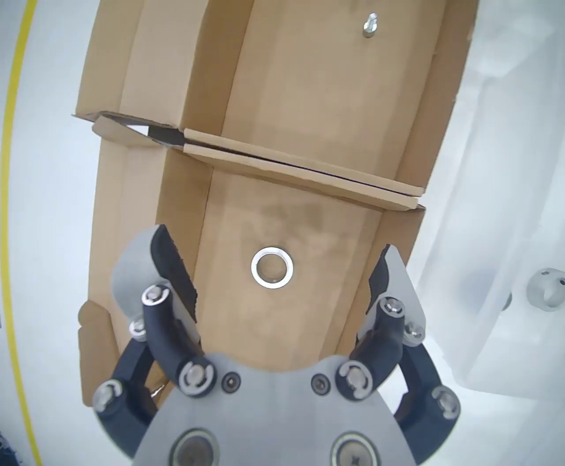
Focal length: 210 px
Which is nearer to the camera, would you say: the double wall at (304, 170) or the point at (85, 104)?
The double wall at (304, 170).
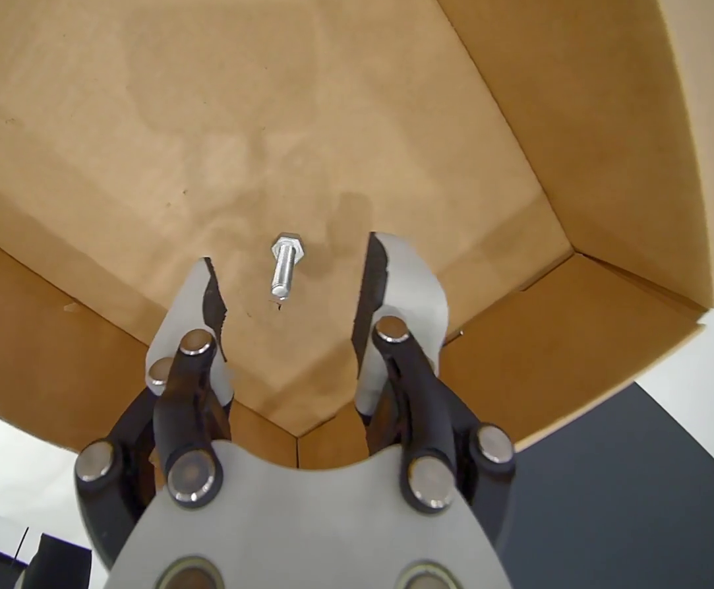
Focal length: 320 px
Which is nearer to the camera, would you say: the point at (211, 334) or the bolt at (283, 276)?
The point at (211, 334).
